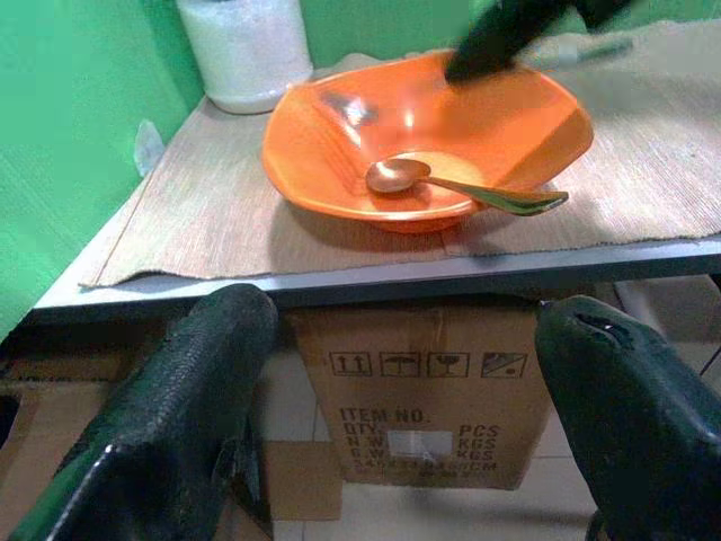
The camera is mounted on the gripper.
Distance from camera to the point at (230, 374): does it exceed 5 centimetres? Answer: yes
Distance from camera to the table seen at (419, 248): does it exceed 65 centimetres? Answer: no
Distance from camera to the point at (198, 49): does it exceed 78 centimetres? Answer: no
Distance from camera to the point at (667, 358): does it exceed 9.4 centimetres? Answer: no
